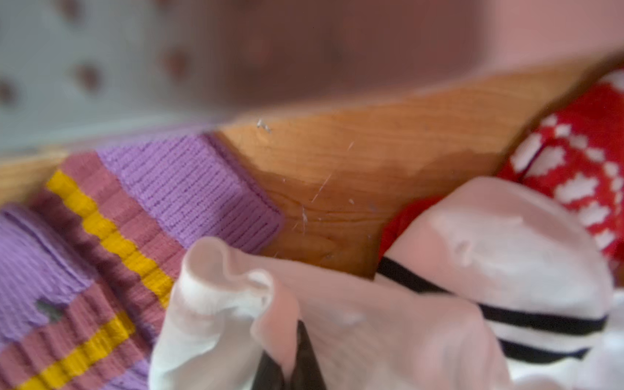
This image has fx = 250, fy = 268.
Operator: Camera distance of the spot at pixel (465,210)? Reply in plain English.
Robot: Roughly 10.0 centimeters.
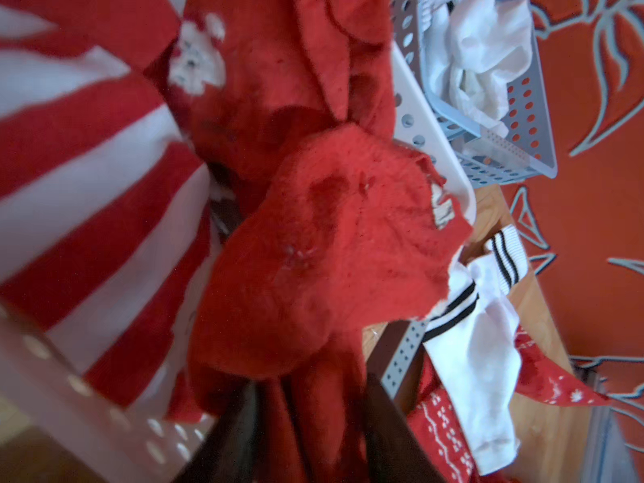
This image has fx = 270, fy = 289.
Operator: Camera distance of the spot at pixel (539,368)? Reply in plain English.
Robot: Roughly 29.6 centimeters.
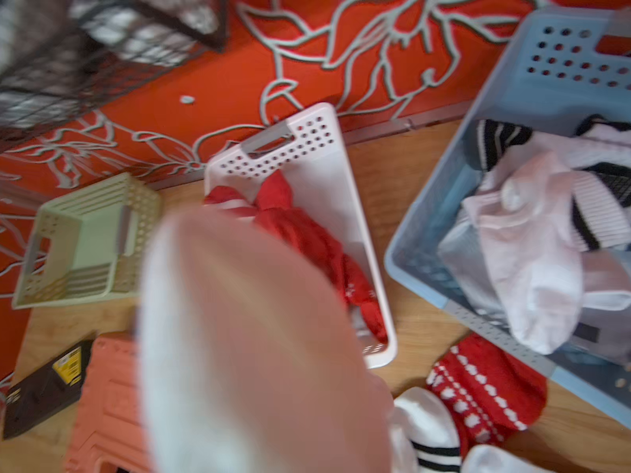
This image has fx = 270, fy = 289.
Operator: Camera distance of the spot at pixel (98,278)? Reply in plain English.
Robot: Roughly 56.1 centimeters.
